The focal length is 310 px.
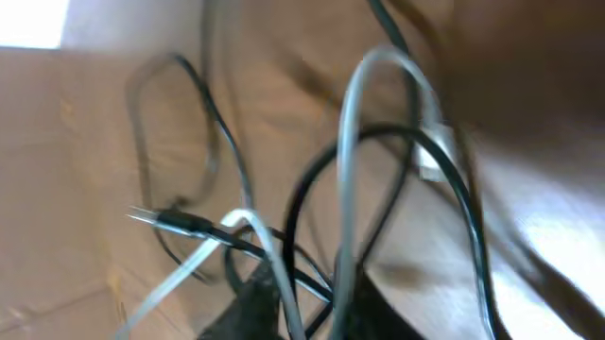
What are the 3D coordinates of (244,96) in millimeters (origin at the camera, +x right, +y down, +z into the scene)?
(-41, -53, 226)

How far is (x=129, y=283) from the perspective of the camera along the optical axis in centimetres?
64.7

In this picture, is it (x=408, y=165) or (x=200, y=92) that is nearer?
(x=408, y=165)

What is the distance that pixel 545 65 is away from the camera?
10.1cm

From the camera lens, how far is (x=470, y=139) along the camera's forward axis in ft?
0.401

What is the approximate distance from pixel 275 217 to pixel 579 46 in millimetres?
184

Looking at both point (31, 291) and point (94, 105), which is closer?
point (94, 105)

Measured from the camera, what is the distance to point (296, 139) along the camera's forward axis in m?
0.194

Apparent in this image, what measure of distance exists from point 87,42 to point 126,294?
1.757 ft

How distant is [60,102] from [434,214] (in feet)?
2.973

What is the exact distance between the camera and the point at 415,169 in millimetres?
142

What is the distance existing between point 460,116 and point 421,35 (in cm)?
3.8

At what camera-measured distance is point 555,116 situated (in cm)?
10.2

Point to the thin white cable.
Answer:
(345,150)

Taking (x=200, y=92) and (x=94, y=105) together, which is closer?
(x=200, y=92)

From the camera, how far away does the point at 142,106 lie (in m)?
0.384

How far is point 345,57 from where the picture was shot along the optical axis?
15.7cm

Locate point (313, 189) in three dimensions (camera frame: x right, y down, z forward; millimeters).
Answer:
(9, 13, 192)
